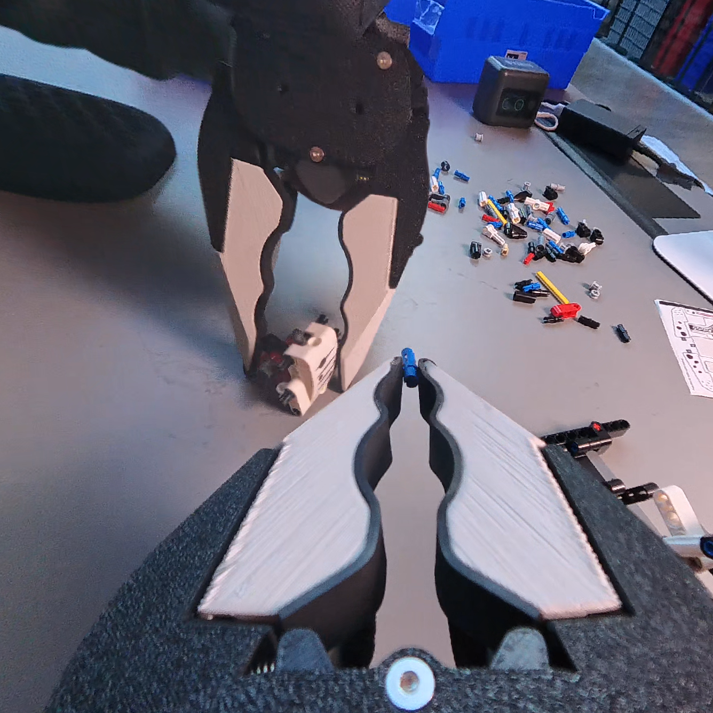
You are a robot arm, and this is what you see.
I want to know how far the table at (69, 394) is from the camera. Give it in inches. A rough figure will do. 9 inches
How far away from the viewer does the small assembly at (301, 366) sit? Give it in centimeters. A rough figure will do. 21 centimeters
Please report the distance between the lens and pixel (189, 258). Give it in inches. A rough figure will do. 12 inches
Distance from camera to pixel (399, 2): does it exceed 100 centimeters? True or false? False
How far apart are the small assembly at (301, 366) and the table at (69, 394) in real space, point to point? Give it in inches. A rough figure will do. 5 inches
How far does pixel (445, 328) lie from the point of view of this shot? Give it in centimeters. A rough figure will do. 29 centimeters
